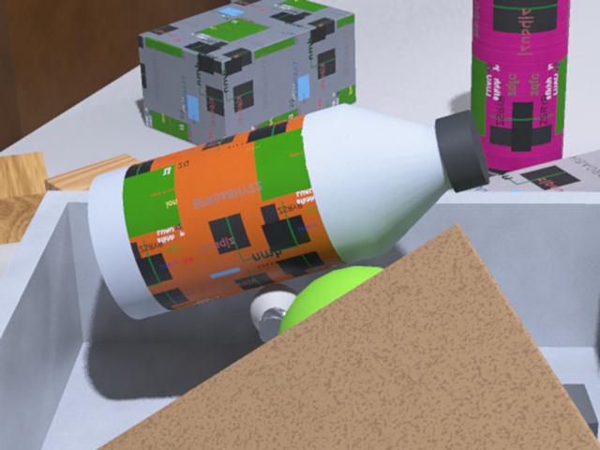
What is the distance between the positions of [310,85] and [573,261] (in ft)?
1.001

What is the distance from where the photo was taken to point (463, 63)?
100.8 cm

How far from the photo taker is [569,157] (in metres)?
0.863

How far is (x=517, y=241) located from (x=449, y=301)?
0.252 m

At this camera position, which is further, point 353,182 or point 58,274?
point 58,274

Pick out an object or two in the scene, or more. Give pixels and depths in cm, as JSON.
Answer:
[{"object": "bulb", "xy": [271, 308], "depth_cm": 57.8}, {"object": "box", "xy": [247, 67], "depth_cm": 86.8}]

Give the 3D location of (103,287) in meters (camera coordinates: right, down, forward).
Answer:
(-0.089, 0.028, 0.672)

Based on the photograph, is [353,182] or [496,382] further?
[353,182]

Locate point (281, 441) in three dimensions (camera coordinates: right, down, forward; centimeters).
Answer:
(-0.5, 5.8, 39.7)

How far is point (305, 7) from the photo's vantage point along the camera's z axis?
0.934 metres

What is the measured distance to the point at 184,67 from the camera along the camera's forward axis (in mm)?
878

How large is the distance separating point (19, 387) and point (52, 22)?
1.757 meters

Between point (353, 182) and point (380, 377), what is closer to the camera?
point (380, 377)

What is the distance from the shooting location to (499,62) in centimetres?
80.4

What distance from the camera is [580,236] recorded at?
643 mm

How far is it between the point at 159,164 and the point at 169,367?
118 millimetres

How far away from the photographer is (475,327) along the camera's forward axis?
390 mm

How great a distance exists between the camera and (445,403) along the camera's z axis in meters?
0.379
